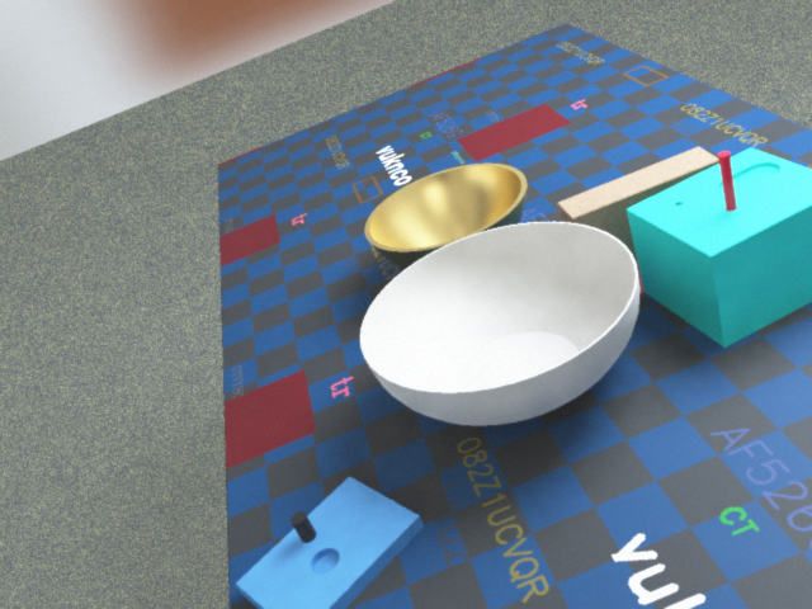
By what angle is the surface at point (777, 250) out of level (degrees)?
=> 90
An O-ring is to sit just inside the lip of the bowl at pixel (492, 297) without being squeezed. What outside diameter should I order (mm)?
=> 174
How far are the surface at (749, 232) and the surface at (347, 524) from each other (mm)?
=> 288
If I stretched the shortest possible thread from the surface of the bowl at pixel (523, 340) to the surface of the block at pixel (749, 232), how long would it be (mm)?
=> 24
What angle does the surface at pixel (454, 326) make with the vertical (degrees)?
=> 52
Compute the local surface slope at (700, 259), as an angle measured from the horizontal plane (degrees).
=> 89
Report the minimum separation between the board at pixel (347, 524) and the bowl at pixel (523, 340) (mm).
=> 53
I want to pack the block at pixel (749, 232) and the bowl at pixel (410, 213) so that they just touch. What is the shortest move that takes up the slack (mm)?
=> 101
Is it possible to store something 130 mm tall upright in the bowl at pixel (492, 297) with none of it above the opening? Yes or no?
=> No
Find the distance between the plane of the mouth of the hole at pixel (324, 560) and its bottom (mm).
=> 5
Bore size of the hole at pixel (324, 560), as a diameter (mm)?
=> 17
